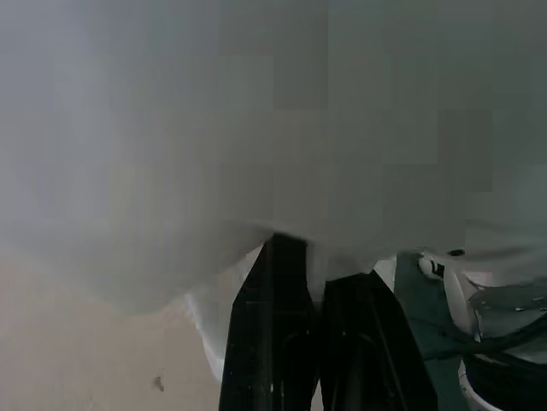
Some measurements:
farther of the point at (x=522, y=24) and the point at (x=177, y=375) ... The point at (x=177, y=375).
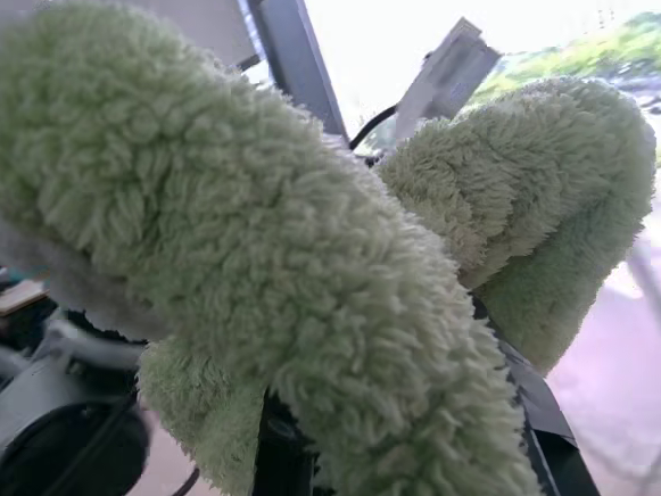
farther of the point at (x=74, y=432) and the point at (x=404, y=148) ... The point at (x=74, y=432).
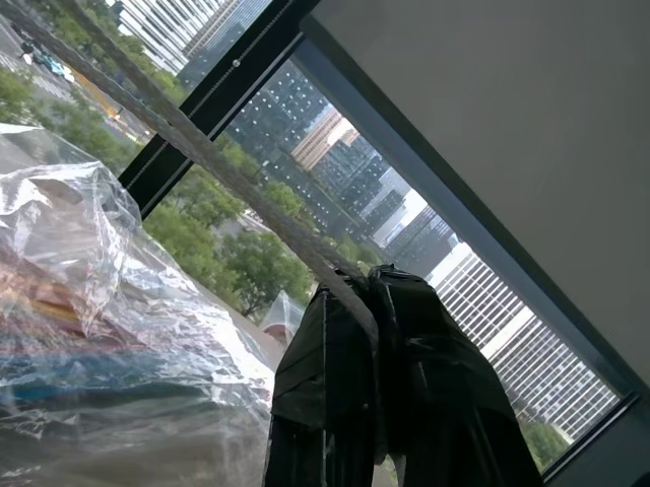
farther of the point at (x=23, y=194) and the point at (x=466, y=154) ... The point at (x=466, y=154).
